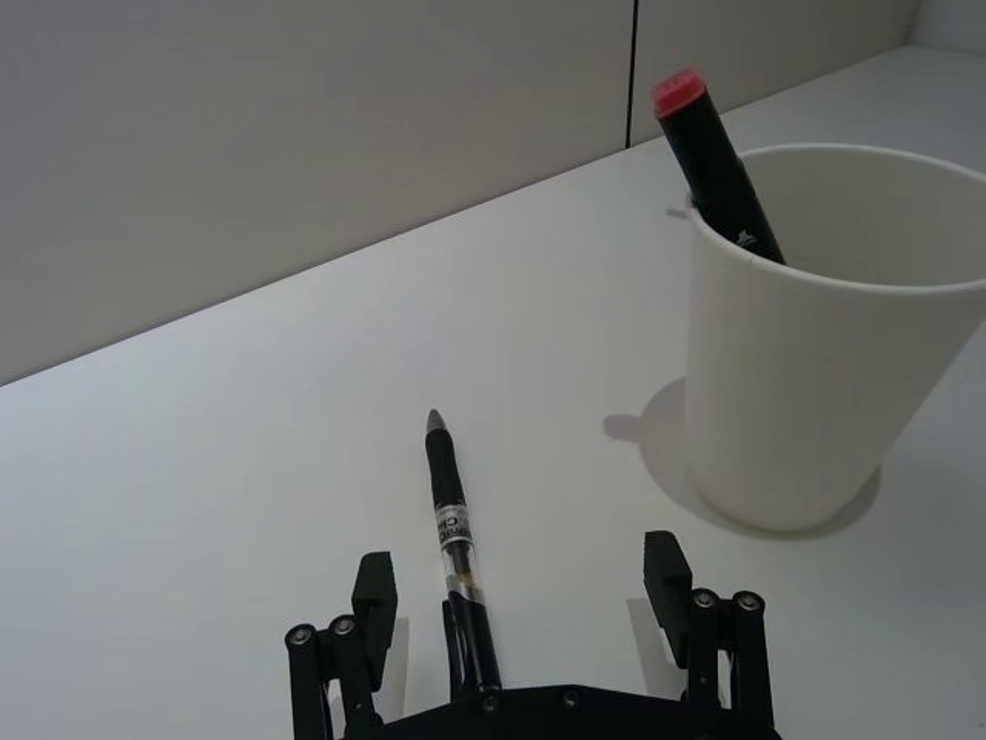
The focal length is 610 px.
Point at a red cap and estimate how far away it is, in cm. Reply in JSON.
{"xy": [678, 93], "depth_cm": 15.5}
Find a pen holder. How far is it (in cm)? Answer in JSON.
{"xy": [801, 387], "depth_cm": 17.1}
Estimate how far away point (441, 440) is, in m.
0.27
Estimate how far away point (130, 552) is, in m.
0.24
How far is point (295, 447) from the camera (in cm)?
27.7
